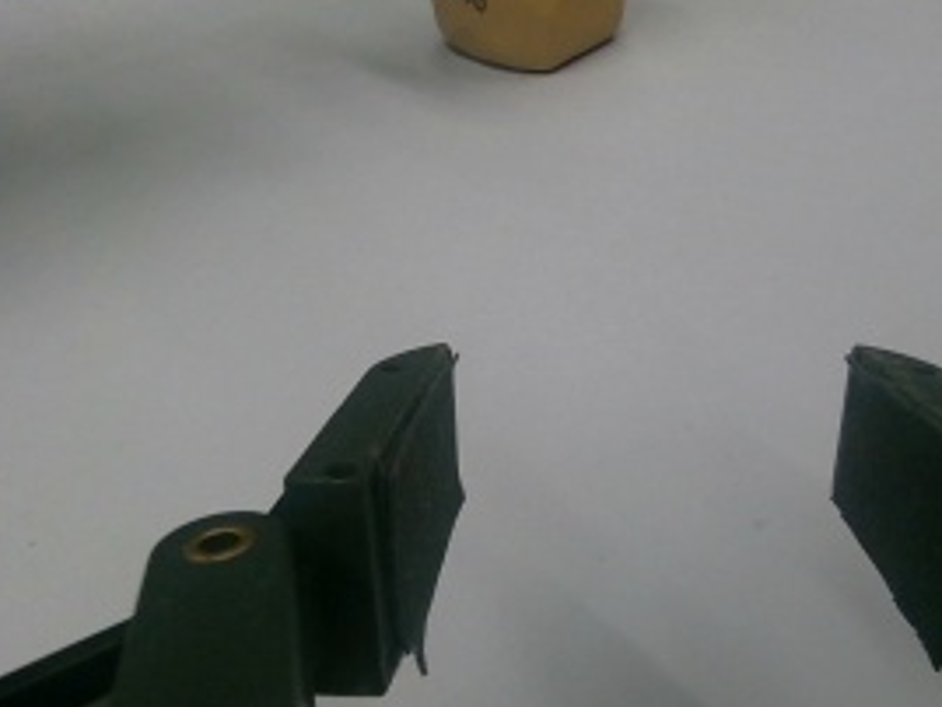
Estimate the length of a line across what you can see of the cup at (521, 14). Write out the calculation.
Real span ≈ 7.8 cm
Endpoints: (435, 14), (621, 14)
Span in pixels = 621 − 435 = 186 px
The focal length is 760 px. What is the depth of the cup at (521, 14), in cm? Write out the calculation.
Distance = focal length × real span ÷ span in pixels = 760 × 7.8 ÷ 186 = 31.9 cm
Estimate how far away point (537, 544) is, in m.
0.16
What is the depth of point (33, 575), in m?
0.16
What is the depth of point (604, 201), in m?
0.24
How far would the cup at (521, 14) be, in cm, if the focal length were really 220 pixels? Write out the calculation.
Distance = focal length × real span ÷ span in pixels = 220 × 7.8 ÷ 186 = 9.2 cm
